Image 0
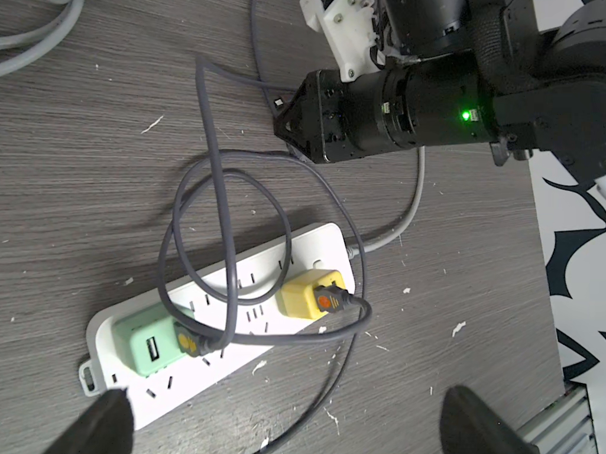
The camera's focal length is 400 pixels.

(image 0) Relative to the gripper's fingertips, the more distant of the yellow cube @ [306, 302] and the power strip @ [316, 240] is the power strip.
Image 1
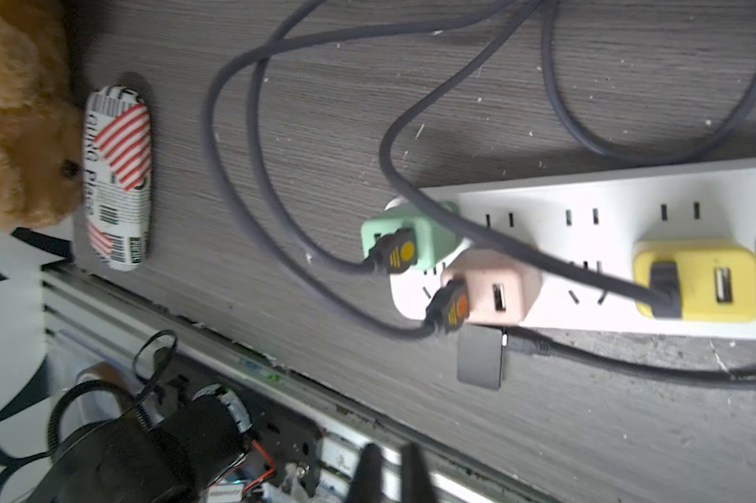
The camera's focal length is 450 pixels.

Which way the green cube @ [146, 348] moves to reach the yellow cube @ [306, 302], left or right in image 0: right.
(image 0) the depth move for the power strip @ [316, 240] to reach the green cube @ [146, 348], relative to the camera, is closer
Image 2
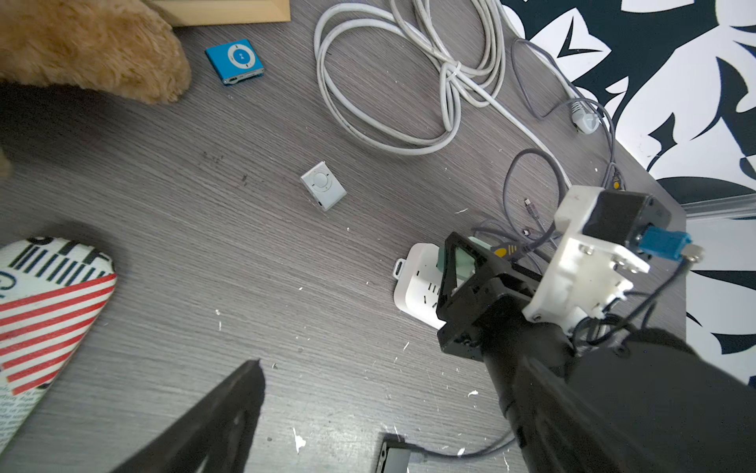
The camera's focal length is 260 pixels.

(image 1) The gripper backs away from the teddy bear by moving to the right.
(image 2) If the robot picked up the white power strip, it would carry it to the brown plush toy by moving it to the left in the frame.
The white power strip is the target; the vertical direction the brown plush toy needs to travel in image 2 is down.
